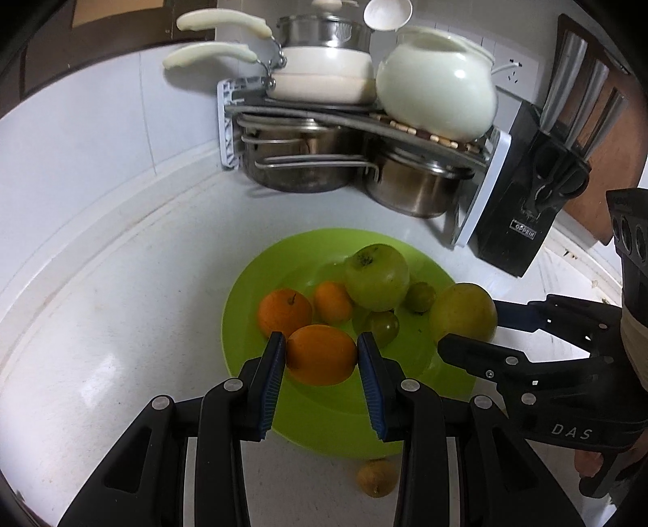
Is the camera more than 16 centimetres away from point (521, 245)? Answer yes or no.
Yes.
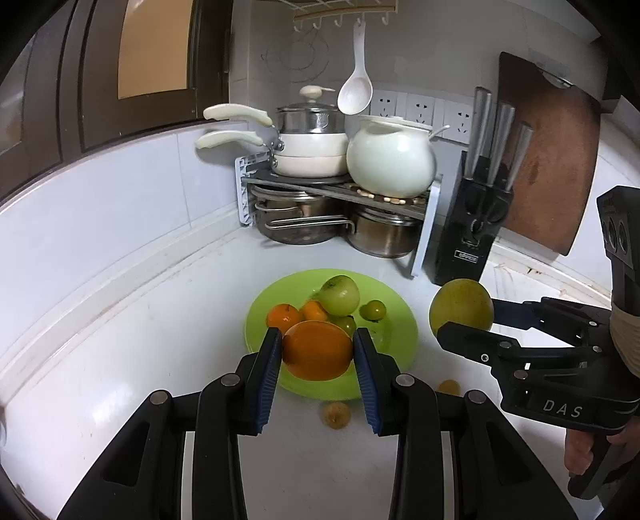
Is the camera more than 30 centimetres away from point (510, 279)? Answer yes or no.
Yes.
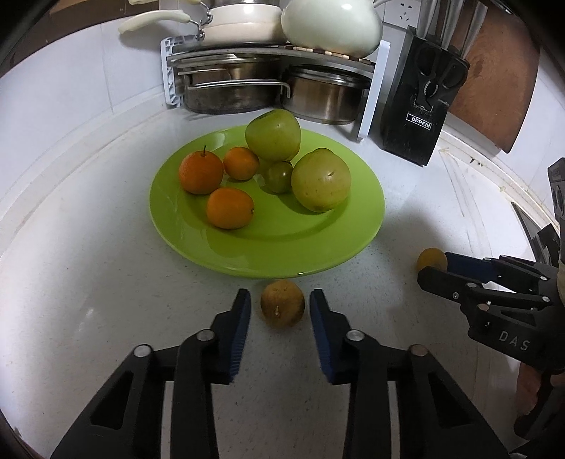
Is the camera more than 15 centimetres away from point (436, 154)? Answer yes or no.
Yes.
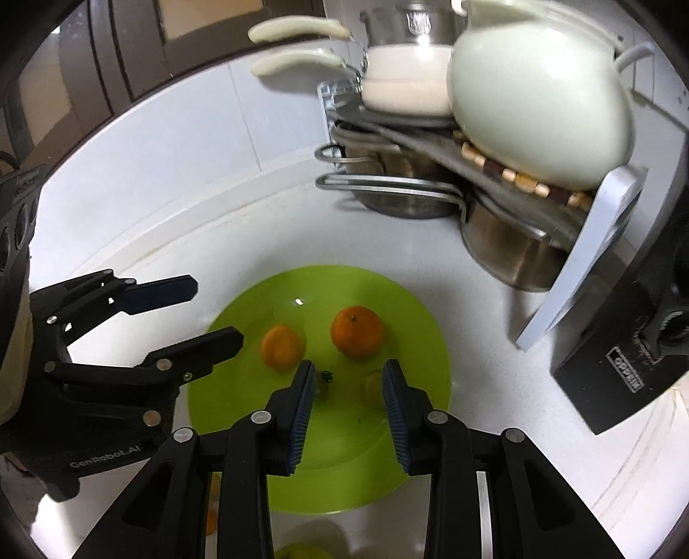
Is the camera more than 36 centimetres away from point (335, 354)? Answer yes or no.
No.
